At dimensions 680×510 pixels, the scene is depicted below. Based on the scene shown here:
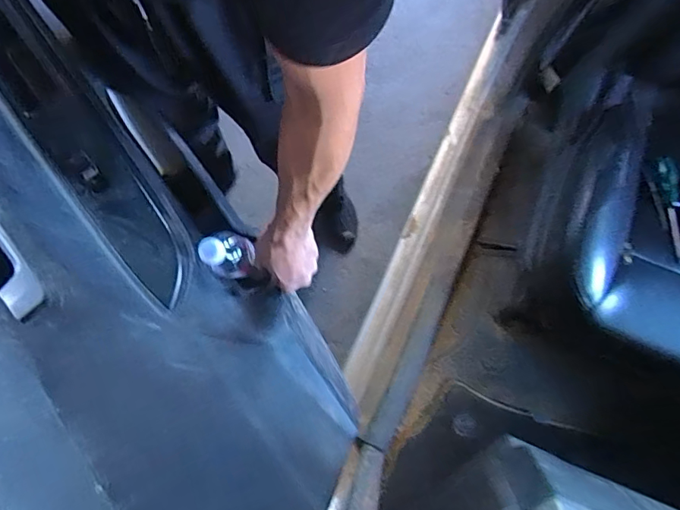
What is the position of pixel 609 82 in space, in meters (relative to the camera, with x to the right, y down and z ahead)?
(0.454, -0.290, 0.788)

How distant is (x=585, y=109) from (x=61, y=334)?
0.860 metres

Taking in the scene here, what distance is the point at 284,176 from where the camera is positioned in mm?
527

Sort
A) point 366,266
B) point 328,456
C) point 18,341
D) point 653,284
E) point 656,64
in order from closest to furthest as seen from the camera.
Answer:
point 18,341 < point 328,456 < point 653,284 < point 656,64 < point 366,266

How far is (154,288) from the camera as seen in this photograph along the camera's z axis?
18.65 inches

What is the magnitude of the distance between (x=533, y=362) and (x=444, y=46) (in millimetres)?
1172

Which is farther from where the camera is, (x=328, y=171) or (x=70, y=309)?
(x=328, y=171)

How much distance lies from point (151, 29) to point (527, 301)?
76.4 cm

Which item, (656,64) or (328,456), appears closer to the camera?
(328,456)

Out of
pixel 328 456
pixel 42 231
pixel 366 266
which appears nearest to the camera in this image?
pixel 42 231

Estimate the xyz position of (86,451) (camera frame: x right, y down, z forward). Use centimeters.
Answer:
(-14.5, 11.3, 26.9)

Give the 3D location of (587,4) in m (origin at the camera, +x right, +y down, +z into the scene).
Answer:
(0.439, -0.444, 0.833)

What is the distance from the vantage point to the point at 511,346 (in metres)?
0.943

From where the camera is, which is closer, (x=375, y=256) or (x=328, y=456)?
(x=328, y=456)

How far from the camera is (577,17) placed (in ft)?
2.863

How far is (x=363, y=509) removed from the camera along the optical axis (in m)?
0.820

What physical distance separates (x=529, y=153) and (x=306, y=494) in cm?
78.4

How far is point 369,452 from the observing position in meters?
0.874

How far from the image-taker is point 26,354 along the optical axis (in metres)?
0.279

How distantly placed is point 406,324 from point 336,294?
1.718ft

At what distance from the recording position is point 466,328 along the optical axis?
95.0 centimetres

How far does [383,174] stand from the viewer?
153.7 cm

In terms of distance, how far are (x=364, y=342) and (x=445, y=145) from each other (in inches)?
19.02
